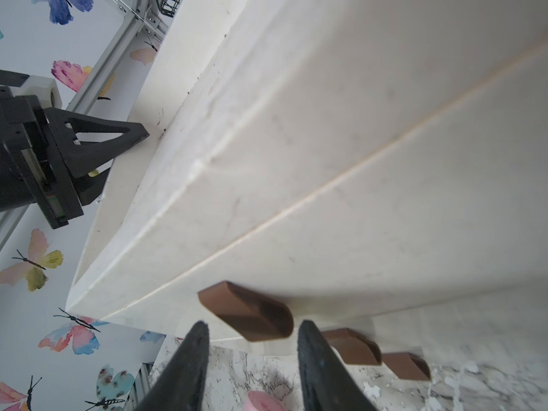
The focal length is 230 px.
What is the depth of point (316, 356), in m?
0.073
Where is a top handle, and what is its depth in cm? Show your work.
Location: (247, 309)
Edge pixels: (199, 291), (291, 333)
Span in pixels = sqrt((291 - 199)^2 + (333 - 291)^2) = 101 px
Actual span ≈ 4.0 cm
Depth = focal length * actual span / span in pixels = 230 * 4.0 / 101 = 9.1 cm
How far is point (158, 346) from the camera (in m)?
0.619
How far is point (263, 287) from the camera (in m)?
0.088
